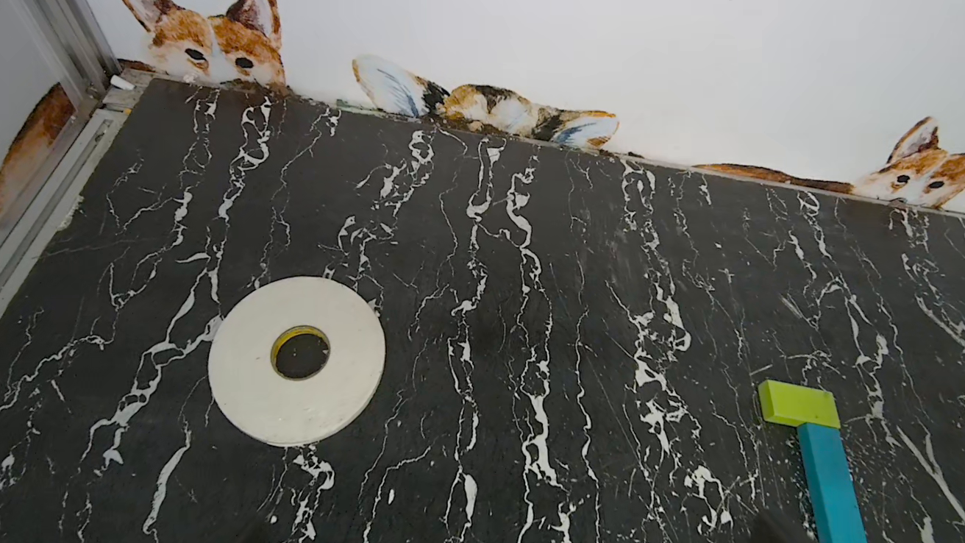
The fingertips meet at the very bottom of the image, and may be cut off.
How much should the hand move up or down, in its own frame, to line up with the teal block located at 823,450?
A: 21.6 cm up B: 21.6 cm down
B
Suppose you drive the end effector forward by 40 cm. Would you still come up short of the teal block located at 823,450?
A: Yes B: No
B
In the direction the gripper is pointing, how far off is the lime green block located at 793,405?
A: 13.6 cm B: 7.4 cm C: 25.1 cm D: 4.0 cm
C
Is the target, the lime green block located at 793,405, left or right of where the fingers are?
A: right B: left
A
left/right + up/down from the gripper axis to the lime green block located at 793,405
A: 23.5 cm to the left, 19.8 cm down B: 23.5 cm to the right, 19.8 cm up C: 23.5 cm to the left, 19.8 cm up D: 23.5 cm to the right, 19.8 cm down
D
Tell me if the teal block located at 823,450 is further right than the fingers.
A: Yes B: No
A
